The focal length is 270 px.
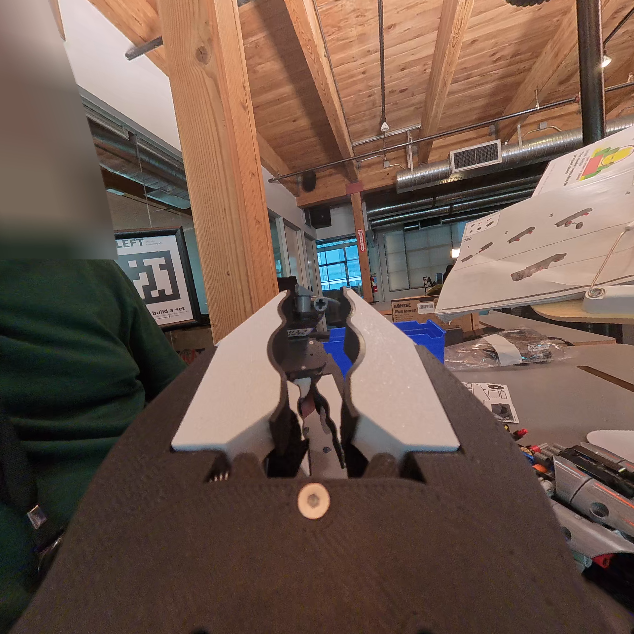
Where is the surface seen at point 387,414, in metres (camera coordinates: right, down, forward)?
(0.019, 0.026, 0.070)

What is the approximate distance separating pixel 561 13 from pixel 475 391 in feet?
14.376

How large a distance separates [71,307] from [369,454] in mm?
355

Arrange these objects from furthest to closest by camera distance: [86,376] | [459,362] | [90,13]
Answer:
[90,13] → [459,362] → [86,376]

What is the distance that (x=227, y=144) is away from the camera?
0.734 meters

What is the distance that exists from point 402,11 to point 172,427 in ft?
12.360

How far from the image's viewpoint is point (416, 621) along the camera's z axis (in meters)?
0.037

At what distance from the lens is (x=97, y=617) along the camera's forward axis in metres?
0.037

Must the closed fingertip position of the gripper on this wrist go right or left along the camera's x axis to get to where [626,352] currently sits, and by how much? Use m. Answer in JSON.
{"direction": "right", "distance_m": 0.658}

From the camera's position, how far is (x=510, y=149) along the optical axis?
12.836 ft

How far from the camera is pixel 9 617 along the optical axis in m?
0.183

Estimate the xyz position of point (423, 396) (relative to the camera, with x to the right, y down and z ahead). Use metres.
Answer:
(0.030, 0.022, 0.075)

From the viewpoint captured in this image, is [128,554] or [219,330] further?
[219,330]

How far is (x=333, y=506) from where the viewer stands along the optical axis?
4.9 centimetres

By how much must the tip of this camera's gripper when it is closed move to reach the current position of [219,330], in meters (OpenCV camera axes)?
(-0.297, 0.057, 0.657)

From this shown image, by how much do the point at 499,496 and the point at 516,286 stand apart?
35.0cm

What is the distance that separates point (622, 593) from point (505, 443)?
0.716ft

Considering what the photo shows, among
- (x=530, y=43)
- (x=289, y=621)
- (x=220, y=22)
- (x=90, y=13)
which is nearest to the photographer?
(x=289, y=621)

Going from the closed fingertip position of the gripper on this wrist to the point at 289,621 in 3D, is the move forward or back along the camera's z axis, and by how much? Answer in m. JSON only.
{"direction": "back", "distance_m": 0.115}

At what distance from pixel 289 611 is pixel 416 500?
26 mm

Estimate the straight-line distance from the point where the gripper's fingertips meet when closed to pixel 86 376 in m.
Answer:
0.283

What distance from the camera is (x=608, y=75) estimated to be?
3556 mm

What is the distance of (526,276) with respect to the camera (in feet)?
1.061

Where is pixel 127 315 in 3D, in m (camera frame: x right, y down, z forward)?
(-0.266, -0.003, 0.373)

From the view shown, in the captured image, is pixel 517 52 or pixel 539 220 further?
pixel 517 52

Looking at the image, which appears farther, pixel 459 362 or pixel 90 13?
pixel 90 13

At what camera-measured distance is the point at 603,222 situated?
28.8 centimetres
